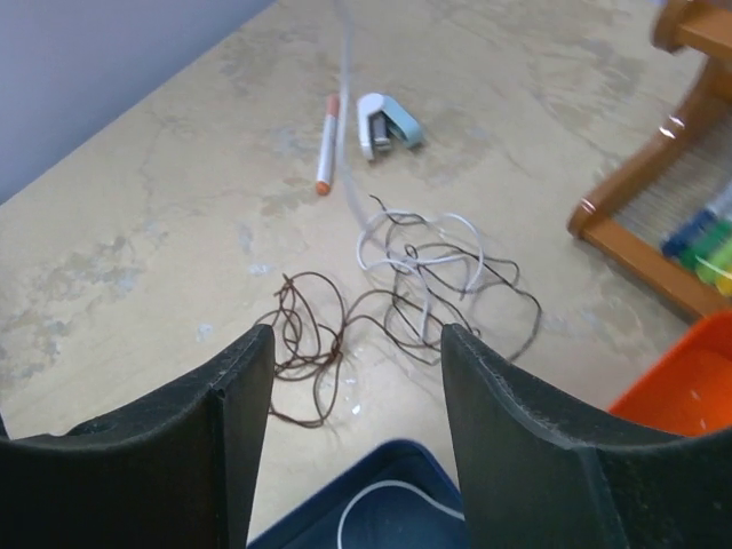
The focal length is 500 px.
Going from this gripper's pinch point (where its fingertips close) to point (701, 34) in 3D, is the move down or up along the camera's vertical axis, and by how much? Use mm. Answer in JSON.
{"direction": "up", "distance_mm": 132}

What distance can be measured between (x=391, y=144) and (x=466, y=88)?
95 millimetres

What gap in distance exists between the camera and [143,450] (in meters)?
0.060

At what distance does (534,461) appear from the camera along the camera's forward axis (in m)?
0.069

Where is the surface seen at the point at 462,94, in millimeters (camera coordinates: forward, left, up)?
(482, -93, 174)

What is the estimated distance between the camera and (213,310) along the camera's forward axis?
1.392ft

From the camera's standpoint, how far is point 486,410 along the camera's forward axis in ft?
0.312

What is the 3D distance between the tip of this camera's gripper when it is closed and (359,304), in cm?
24.4

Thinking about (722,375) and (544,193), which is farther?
(544,193)

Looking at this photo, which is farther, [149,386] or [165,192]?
[165,192]

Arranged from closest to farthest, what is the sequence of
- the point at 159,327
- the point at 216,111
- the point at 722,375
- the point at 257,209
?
the point at 722,375
the point at 159,327
the point at 257,209
the point at 216,111

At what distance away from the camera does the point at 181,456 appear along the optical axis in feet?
0.239

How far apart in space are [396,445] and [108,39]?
0.585 m

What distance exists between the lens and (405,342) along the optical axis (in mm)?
368

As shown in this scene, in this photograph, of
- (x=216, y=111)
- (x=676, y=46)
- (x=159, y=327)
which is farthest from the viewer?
(x=216, y=111)

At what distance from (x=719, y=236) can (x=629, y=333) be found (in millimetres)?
82

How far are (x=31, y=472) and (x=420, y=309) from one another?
342 mm

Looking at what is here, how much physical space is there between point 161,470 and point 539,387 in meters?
0.067

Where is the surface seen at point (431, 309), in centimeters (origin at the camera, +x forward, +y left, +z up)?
(37.7, -5.0, -2.6)

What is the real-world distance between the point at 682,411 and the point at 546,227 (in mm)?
158

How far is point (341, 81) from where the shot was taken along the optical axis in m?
0.534

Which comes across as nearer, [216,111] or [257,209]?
[257,209]

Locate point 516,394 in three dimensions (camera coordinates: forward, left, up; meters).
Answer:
(0.090, -0.027, -0.022)

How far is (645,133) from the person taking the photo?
16.17 inches

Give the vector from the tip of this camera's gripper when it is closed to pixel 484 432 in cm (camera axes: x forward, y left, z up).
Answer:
(-5.1, -2.6, -1.4)

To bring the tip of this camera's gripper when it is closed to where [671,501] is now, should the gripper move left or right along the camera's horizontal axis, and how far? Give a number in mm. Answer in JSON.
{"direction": "right", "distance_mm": 31}

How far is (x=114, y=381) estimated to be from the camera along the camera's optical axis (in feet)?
1.351
